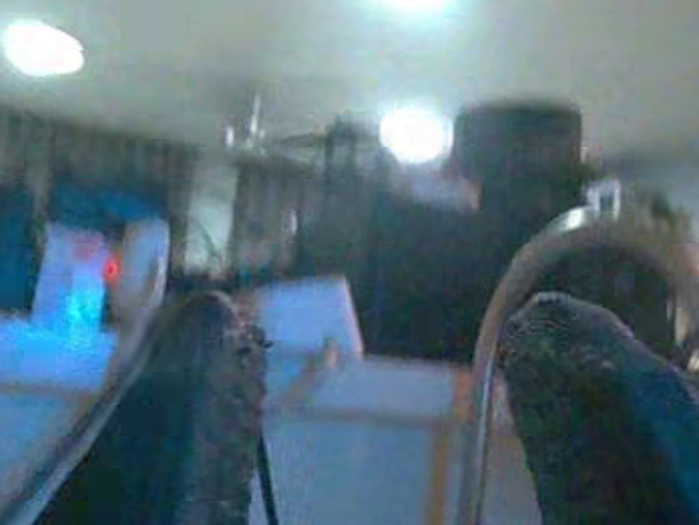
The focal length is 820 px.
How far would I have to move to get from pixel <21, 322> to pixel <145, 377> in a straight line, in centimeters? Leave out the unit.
42
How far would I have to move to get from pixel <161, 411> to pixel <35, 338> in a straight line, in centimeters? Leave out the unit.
42
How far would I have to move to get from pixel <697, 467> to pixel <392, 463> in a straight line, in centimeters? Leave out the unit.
52
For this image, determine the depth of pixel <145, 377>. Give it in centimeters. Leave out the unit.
8
